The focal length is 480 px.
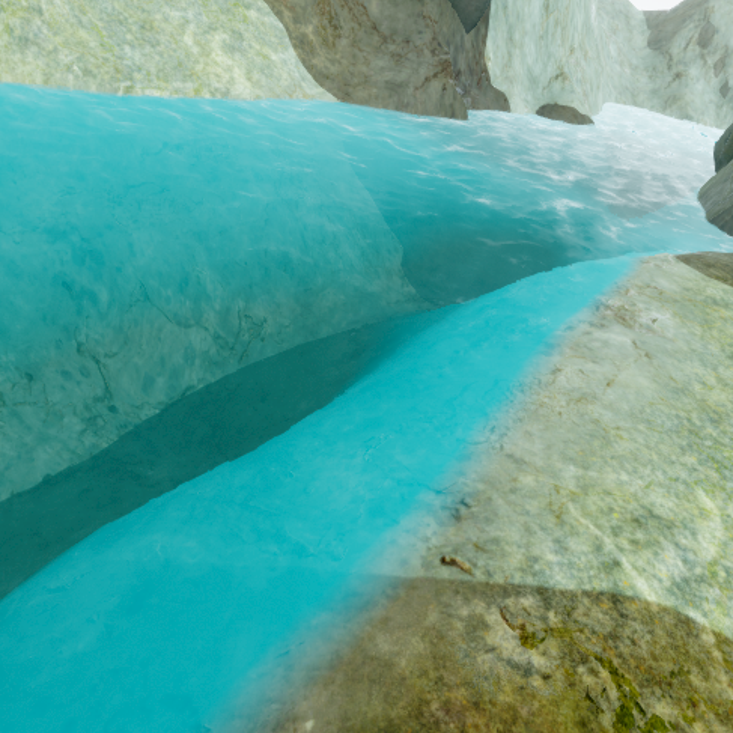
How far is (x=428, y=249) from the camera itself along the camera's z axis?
19.6 meters

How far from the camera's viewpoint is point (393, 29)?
762 inches

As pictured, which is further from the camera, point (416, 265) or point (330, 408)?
point (416, 265)

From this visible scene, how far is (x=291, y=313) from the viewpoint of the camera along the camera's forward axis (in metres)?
15.1

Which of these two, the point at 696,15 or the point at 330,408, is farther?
the point at 696,15

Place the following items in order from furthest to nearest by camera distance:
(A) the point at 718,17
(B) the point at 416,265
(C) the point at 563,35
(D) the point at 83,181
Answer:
(A) the point at 718,17 > (C) the point at 563,35 > (B) the point at 416,265 > (D) the point at 83,181

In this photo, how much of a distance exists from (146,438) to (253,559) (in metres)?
8.82

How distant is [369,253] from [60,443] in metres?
10.6

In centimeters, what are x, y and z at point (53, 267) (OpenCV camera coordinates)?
(-732, -239, 1177)

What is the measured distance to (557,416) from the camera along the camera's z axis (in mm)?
6454

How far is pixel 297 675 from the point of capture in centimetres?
403

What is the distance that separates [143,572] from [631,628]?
16.0 feet

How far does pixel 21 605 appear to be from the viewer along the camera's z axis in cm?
577

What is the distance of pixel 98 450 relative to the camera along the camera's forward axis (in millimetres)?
12048

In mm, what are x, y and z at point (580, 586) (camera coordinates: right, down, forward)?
(1953, 1979, 4437)

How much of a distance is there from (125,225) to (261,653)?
11618mm

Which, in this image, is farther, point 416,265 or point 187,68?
point 416,265

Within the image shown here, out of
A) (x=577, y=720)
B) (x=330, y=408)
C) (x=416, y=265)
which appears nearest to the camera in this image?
(x=577, y=720)

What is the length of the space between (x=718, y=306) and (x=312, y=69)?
52.9 feet

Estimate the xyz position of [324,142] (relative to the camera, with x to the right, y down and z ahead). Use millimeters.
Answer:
(-1510, -8153, 16930)

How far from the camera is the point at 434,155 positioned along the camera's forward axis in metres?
19.8

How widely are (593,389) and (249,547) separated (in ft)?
16.8

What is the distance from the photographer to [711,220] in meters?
15.3
